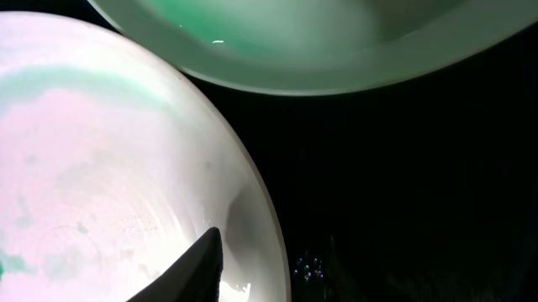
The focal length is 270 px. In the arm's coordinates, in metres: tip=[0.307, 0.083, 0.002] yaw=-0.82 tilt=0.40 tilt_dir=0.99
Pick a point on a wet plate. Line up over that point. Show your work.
Wet plate: at (128, 169)
Where the gripper would land: (266, 246)
Error right in the picture ~ -0.059 m
Error up in the picture ~ 0.026 m
Picture right, in the arm's axes = (cos(yaw), sin(yaw)) = (cos(-0.82), sin(-0.82)) = (0.682, -0.731)
Picture up, in the arm's axes = (-sin(yaw), cos(yaw)) = (0.731, 0.682)
Move = error right * picture right + error up * picture up = -0.059 * (0.682, -0.731) + 0.026 * (0.731, 0.682) = (-0.021, 0.061) m
Target = tip + move = (0.307, 0.083) + (-0.021, 0.061) = (0.286, 0.144) m
Distance to move = sqrt((-0.021)**2 + 0.061**2) = 0.065 m
Lined up already (within 0.02 m)? 0.065 >= 0.02, so no
